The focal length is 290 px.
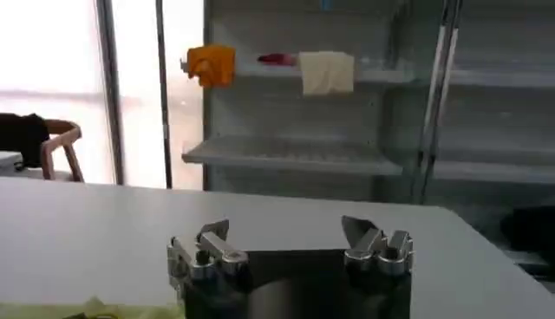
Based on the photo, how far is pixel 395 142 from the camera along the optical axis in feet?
4.338

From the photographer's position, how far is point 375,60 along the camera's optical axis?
142.6 centimetres

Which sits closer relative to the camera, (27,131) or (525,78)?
(525,78)

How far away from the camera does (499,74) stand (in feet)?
3.478

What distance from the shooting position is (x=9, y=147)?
1.587 metres

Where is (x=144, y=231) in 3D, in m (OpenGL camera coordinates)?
(-0.224, -0.110, -0.469)

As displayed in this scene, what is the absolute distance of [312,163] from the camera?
1.160 m

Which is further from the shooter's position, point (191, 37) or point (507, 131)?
point (191, 37)

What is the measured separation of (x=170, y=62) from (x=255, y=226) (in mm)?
1513

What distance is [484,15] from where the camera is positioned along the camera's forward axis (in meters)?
1.261

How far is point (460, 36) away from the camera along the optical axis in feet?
4.259

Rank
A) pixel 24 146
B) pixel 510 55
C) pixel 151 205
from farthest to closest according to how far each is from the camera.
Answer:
pixel 24 146 → pixel 510 55 → pixel 151 205

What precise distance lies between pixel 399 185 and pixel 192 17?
141.3 centimetres

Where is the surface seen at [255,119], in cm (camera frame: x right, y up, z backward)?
(-13.3, 24.1, -151.3)

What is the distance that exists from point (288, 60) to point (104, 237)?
97.4cm

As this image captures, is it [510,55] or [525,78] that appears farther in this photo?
[510,55]

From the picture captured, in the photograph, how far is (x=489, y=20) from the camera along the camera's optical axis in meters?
1.269

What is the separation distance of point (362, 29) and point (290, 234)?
1.251 meters

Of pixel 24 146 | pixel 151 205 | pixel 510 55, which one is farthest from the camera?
pixel 24 146

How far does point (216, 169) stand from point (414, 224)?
120.3 centimetres

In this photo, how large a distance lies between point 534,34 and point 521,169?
0.618 meters

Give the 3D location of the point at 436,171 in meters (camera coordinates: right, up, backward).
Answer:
(0.624, -0.025, -1.143)

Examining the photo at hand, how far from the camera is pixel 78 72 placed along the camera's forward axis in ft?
5.905
